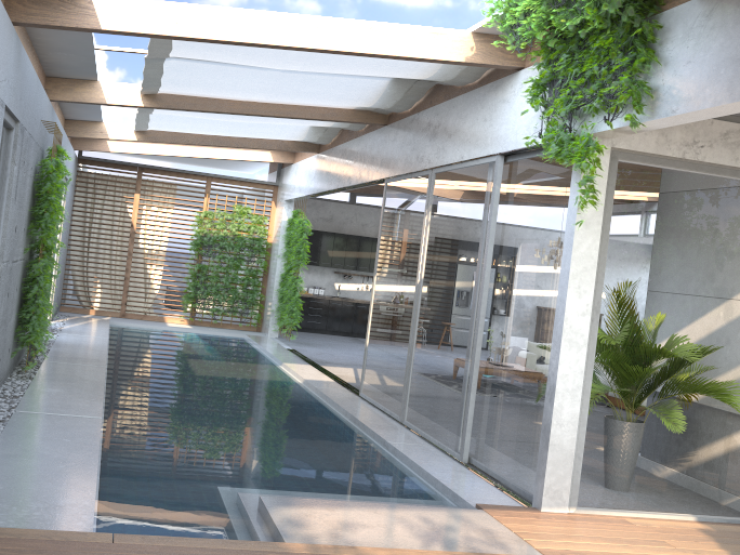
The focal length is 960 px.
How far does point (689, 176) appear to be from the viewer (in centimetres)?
719

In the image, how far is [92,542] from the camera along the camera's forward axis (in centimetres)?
493

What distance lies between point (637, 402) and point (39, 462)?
4.29 m

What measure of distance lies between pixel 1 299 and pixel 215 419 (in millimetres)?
2372

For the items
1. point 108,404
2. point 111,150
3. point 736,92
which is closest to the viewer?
point 736,92

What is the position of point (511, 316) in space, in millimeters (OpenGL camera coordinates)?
(1172, -323, -8042)

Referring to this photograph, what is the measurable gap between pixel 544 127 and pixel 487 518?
3052mm

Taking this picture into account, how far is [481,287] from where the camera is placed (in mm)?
8490

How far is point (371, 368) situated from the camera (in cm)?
1163

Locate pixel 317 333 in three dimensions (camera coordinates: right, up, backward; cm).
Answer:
(-118, -126, -2145)

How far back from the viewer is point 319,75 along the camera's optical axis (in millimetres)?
10174

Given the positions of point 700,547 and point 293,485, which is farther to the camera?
point 293,485

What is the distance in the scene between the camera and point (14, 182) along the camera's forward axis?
327 inches

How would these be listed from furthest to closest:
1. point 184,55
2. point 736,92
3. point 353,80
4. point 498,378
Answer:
point 353,80 > point 184,55 > point 498,378 > point 736,92

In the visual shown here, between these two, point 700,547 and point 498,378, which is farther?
point 498,378

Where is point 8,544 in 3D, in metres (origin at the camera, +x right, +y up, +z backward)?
(-1.80, -1.33, -4.73)

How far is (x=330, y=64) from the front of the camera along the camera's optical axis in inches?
345

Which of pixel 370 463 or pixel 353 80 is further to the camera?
pixel 353 80

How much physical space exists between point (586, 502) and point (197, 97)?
22.8 feet

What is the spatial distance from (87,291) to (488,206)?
12.5m

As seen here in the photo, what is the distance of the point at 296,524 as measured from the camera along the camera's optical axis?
5.80 m

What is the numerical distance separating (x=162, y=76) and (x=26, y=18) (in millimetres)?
3092

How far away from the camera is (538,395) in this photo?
740 cm
